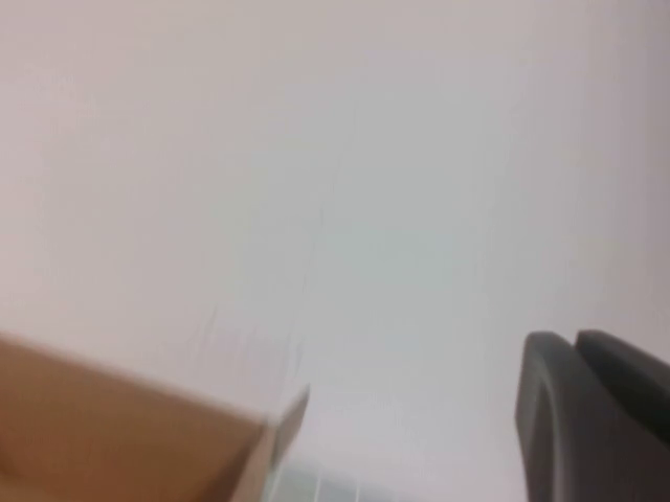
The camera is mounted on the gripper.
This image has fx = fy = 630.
The box at (127, 428) is at a depth of 0.528 meters.
Measured from the camera, the point at (616, 146) is 0.642 meters away.
The point at (150, 277) has a depth from the camera of 0.752 meters.
